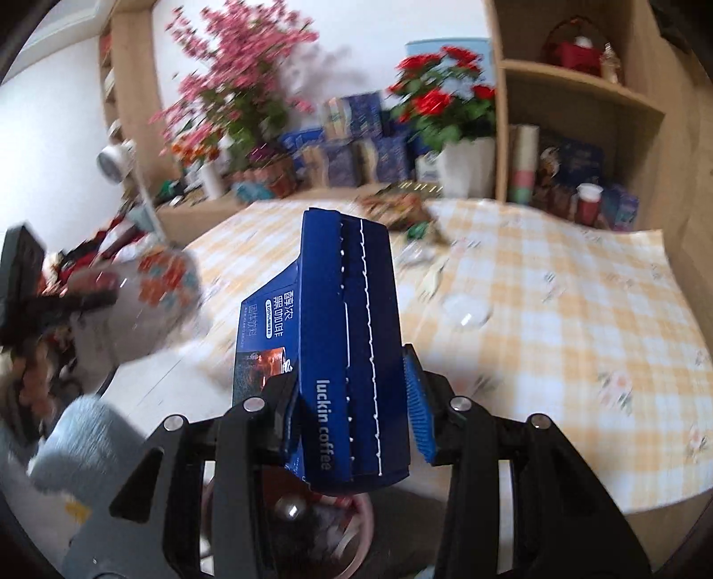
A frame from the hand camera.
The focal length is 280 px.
<question>The blue coffee box at (348, 348) and the point at (170, 226): which of them is farther from the lens? Use a full sentence.</question>
<answer>As for the blue coffee box at (348, 348) and the point at (170, 226), the farther away is the point at (170, 226).</answer>
<question>Of the point at (227, 397) and the point at (259, 206), which one is farther from the camera? Use a full sentence.</question>
<answer>Seen from the camera, of the point at (259, 206) and the point at (227, 397) the further one is the point at (259, 206).</answer>
<question>Camera-to-point at (221, 260) range? Use a full sentence.</question>
<answer>From where the picture was taken, the point at (221, 260) is about 54.2 centimetres away.</answer>
<question>Estimate the distance between the camera and the point at (145, 391). Tell me briefly.</question>
<answer>The point at (145, 391) sits 27.6 centimetres from the camera.</answer>
